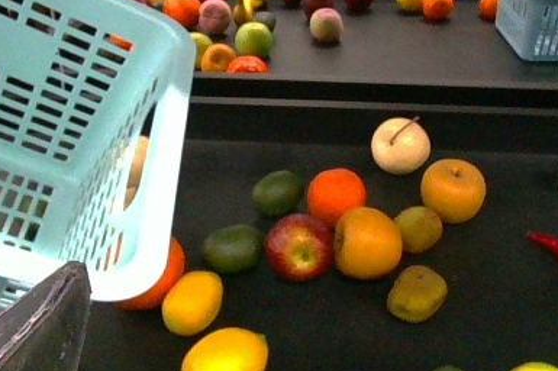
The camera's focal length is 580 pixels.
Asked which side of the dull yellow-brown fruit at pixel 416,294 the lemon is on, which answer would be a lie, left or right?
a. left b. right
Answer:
b.
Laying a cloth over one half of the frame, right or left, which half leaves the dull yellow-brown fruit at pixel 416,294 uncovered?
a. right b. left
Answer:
b.
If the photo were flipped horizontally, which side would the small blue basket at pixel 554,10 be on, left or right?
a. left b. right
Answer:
a.
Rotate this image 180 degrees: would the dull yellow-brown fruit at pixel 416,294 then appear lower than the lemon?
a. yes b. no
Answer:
a.
